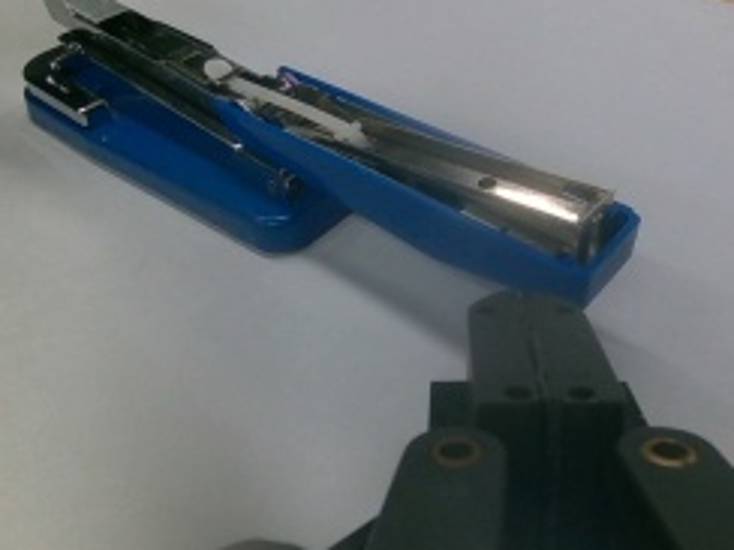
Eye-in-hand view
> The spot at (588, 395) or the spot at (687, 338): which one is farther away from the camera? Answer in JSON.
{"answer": "spot at (687, 338)"}
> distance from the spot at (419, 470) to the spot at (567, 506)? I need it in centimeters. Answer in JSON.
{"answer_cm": 2.0}
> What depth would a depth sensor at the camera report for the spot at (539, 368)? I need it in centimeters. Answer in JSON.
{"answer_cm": 7.7}
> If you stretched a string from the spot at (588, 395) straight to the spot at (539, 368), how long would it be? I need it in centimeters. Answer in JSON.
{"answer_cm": 0.7}
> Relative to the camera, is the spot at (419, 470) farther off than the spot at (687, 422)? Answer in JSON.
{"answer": false}
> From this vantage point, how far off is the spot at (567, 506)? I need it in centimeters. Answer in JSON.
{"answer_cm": 7.0}
